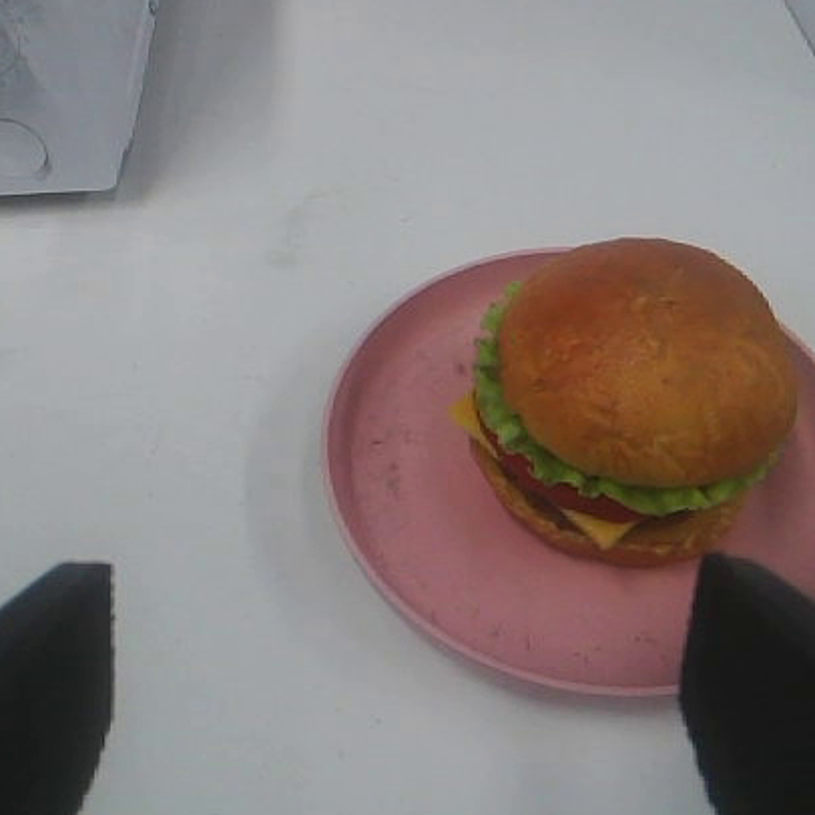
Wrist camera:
Compute the distance along the gripper's forward axis from the finger tips to the round pink plate at x=402, y=490.
[A] 26.3 cm
[B] 44.0 cm
A
Work out how far the burger at x=635, y=394 is from the camera's viewpoint.
[A] 32.5 cm
[B] 68.6 cm
A
Operator question: is the burger at x=635, y=394 on the right of the gripper?
[A] No
[B] Yes
B
Compute the lateral displacement of the round pink plate at x=402, y=490 from the center of the fingertips. I need it in cm.
0.7 cm to the right.
